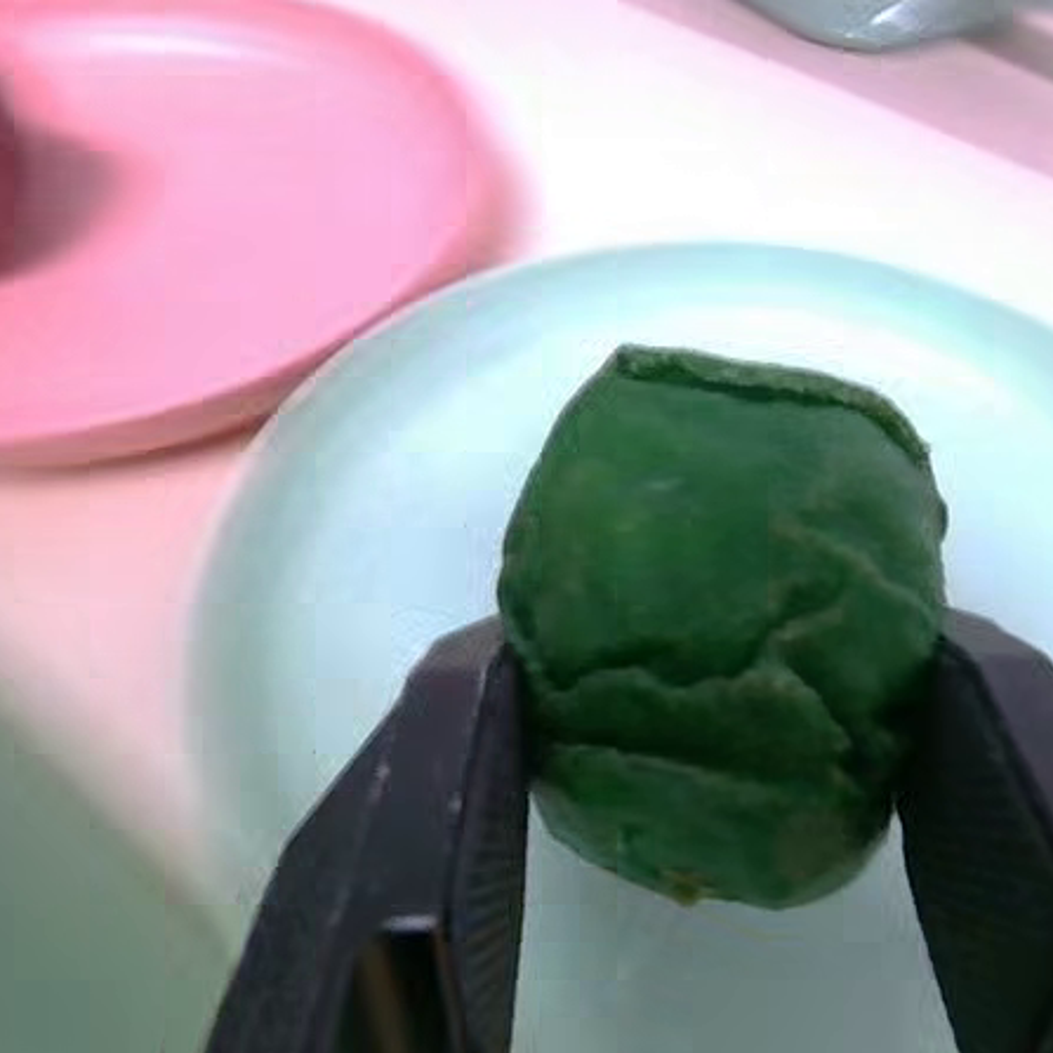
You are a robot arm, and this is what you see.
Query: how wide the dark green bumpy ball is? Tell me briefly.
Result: Around 3.7 cm across.
